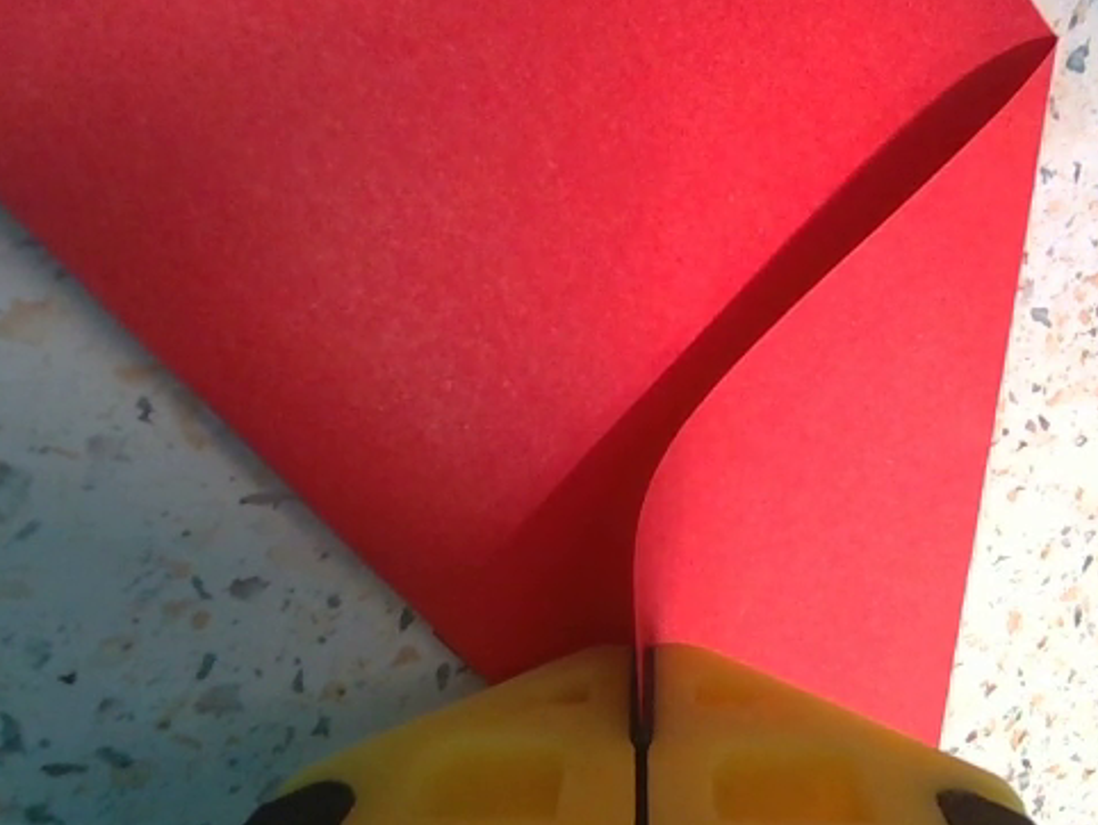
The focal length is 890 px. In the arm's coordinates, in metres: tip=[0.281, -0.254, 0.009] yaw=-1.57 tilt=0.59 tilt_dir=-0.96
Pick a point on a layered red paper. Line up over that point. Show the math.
Layered red paper: pixel (556, 172)
Where the gripper would land: (641, 687)
Error right in the picture ≈ -0.009 m
Error up in the picture ≈ 0.053 m
Picture right, in the arm's axes = (cos(yaw), sin(yaw)) = (cos(-1.57), sin(-1.57)) = (0.001, -1.000)
Picture up, in the arm's axes = (-sin(yaw), cos(yaw)) = (1.000, 0.001)
Move = error right · picture right + error up · picture up = -0.009 · (0.001, -1.000) + 0.053 · (1.000, 0.001) = (0.053, 0.009) m
New position = tip + move = (0.281, -0.254) + (0.053, 0.009) = (0.334, -0.245) m
Distance to move = √(0.053² + 0.009²) = 0.054 m
Lined up to begin with (within 0.02 m)? 0.054 ≥ 0.02, so no
